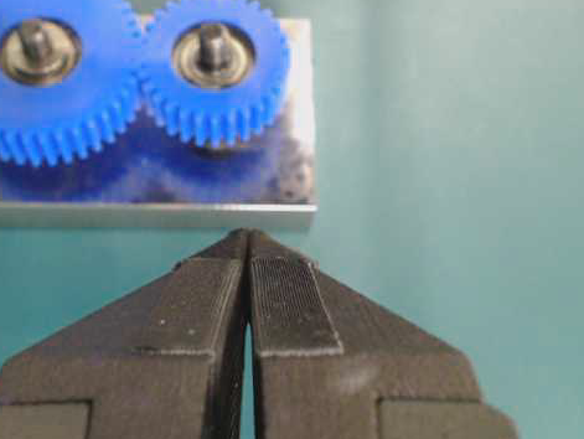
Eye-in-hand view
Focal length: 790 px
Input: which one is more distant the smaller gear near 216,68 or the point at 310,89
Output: the point at 310,89
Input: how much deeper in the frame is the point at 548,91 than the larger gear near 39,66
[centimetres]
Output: approx. 9.1 cm
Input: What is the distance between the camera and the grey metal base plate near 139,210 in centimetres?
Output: approx. 33.4 cm
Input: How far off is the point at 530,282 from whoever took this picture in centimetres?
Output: approx. 35.2 cm
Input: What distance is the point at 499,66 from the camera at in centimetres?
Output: approx. 39.8 cm
